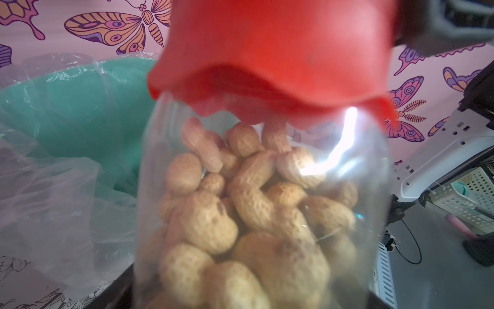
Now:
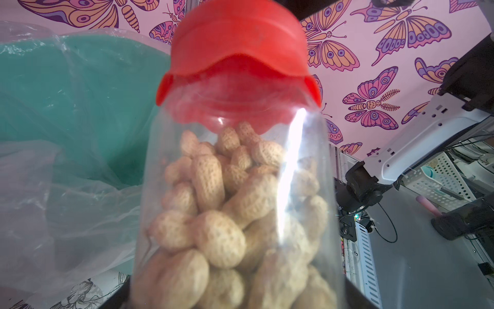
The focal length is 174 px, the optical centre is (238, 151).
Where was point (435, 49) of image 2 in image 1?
[467, 58]
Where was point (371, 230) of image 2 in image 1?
[391, 249]
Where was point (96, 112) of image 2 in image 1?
[125, 124]
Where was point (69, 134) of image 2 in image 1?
[101, 144]
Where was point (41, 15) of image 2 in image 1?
[82, 38]
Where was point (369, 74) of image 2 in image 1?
[391, 83]
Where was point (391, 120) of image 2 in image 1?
[417, 132]
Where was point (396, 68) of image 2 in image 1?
[421, 78]
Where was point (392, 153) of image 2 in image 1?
[411, 171]
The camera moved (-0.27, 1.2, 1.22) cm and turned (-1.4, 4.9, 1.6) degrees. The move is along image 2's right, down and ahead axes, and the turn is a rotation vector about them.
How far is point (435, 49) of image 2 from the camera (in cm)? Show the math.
In image 1: (467, 58)
Lens distortion: small, but non-square pixels can throw off triangulation
Depth by eye ≈ 49.8 cm
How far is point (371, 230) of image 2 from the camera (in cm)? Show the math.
In image 1: (391, 249)
Lens distortion: small, but non-square pixels can throw off triangulation
Depth by eye ≈ 50.2 cm
